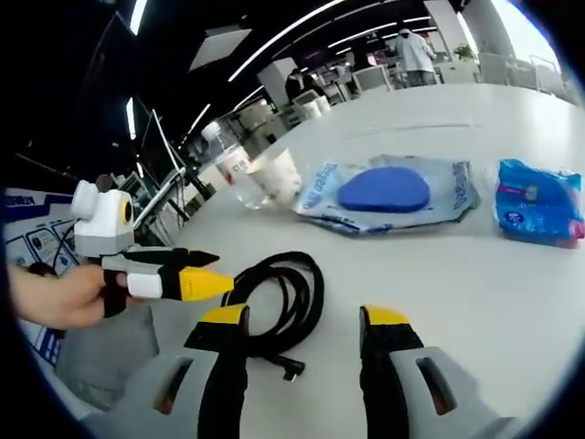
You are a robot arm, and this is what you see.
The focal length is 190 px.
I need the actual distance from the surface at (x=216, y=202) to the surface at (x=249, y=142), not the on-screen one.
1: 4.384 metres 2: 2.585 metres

1

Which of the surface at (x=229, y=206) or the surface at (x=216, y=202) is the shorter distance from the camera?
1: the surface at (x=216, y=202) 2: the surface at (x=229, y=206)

2

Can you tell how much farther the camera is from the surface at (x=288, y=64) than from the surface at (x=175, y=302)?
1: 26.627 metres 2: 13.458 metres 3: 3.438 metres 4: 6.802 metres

3

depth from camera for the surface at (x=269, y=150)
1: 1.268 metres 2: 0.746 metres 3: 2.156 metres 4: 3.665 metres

2

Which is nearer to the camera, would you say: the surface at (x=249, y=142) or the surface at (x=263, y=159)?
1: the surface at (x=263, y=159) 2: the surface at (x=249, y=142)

1

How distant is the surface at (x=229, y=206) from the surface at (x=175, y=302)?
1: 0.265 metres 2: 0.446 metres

1

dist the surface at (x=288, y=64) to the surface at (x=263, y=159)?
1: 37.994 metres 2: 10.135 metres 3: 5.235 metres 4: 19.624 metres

3

